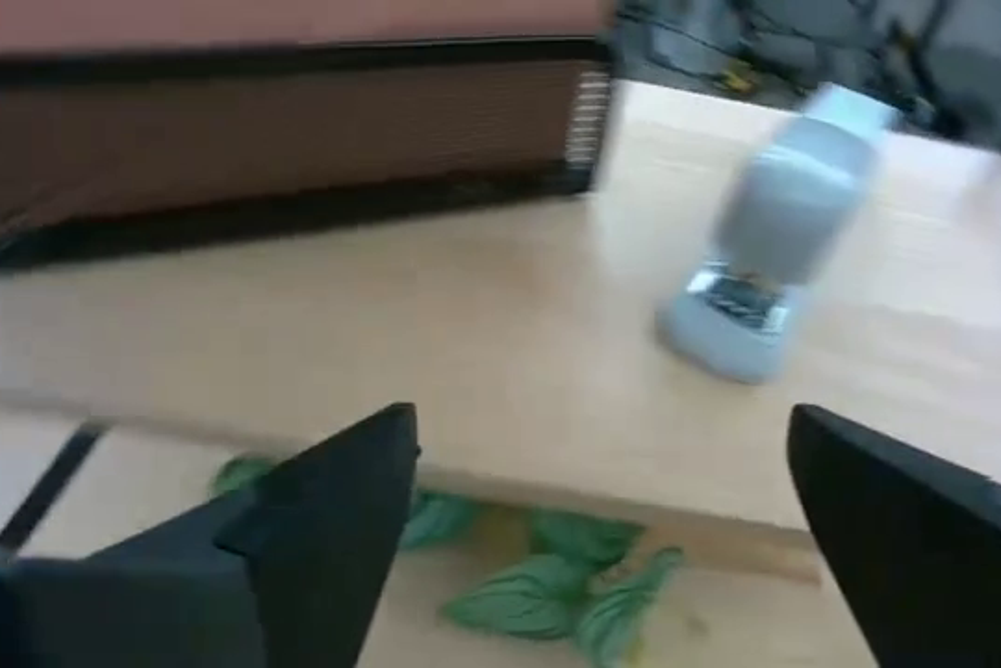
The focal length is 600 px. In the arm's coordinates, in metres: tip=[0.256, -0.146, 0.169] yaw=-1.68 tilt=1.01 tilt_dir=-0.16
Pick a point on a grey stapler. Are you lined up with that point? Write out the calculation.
Grey stapler: pixel (770, 223)
Spot straight below the gripper: (594, 512)
Offset right in the picture: about 0.037 m
Offset up in the picture: about 0.053 m
Picture right, in the arm's axes = (cos(yaw), sin(yaw)) = (cos(-1.68), sin(-1.68)) = (-0.109, -0.994)
Picture up, in the arm's axes = (-sin(yaw), cos(yaw)) = (0.994, -0.109)
Move = offset right * picture right + offset up * picture up = 0.037 * (-0.109, -0.994) + 0.053 * (0.994, -0.109) = (0.049, -0.043) m
New position = tip + move = (0.256, -0.146) + (0.049, -0.043) = (0.305, -0.189) m
Length of the move = sqrt(0.049^2 + (-0.043)^2) = 0.065 m
Lined up (within 0.02 m)? 0.065 >= 0.02, so no
